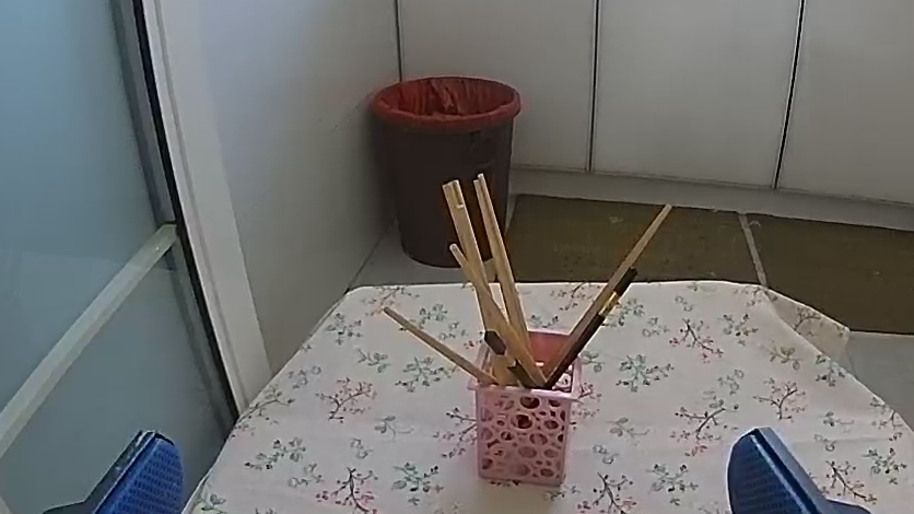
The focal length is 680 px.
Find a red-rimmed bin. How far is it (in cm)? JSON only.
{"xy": [437, 127], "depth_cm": 109.6}
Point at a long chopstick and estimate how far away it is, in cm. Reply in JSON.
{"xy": [487, 374], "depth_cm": 46.3}
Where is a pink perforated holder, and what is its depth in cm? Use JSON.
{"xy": [523, 423], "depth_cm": 47.8}
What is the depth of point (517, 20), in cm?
126.2
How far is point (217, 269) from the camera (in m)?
0.551
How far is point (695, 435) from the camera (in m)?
0.542
